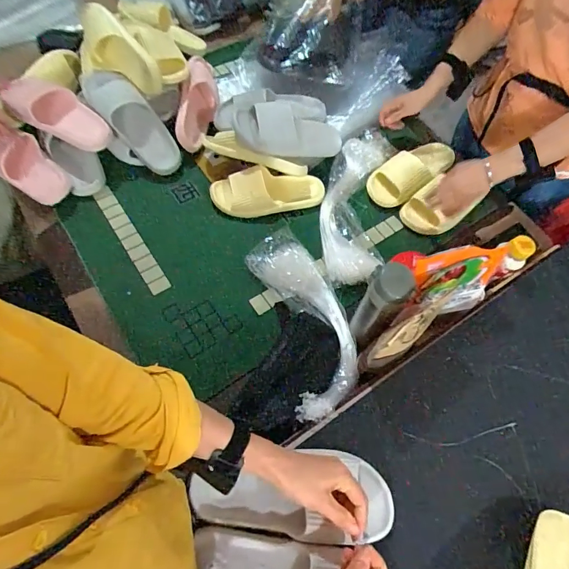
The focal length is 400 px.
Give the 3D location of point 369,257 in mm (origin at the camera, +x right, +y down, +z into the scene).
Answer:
(175, -55, 824)

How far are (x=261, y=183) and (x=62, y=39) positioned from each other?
690 millimetres

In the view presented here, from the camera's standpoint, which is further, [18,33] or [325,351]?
[18,33]

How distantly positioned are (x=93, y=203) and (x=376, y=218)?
2.045ft

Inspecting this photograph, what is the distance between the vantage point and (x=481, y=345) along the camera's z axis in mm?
684

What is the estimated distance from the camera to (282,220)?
921mm

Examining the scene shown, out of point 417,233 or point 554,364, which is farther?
point 417,233

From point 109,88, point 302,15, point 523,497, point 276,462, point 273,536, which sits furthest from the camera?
point 302,15

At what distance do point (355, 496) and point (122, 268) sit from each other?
623 mm

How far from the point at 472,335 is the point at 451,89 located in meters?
0.644

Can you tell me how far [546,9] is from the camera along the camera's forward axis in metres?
0.793

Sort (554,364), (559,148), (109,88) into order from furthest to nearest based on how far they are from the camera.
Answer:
(109,88) → (559,148) → (554,364)

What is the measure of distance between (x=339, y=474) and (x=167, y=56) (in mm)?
926

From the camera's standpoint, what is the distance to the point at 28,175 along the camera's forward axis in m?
0.834

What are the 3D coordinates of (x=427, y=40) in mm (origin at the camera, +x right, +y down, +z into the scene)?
(370, -633, 1037)

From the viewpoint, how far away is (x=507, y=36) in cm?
88.3

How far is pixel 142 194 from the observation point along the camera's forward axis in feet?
2.898

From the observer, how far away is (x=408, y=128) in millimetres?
996

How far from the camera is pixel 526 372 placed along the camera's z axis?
65.0cm

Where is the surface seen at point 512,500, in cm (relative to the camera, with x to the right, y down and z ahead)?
(32.7, 31.0, 57.5)

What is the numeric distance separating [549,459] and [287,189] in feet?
2.243

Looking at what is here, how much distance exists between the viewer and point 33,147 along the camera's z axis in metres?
0.847
